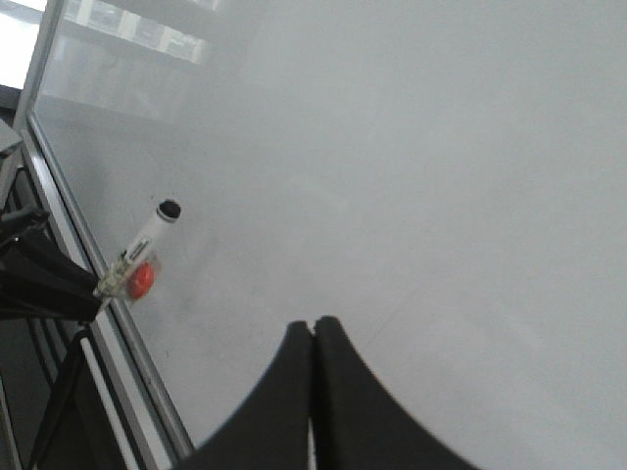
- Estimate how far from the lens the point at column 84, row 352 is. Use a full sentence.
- Measured from the camera, the point at column 84, row 352 is 57.0 cm away.
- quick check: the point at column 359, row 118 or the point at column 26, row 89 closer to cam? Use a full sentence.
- Between the point at column 359, row 118 and the point at column 26, row 89, the one more in the foreground is the point at column 359, row 118.
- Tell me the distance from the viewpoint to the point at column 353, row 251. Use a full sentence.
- The point at column 353, row 251 sits 29.3 cm from the camera.
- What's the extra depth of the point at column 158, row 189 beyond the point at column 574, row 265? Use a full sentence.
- With the point at column 574, row 265 set to zero depth, the point at column 158, row 189 sits at 26.4 cm.
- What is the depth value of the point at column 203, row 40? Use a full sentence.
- Along the camera's viewing axis, the point at column 203, row 40 is 43.7 cm out.
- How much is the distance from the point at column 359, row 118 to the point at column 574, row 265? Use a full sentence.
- A straight line from the point at column 359, row 118 to the point at column 574, row 265 would be 15.0 cm long.
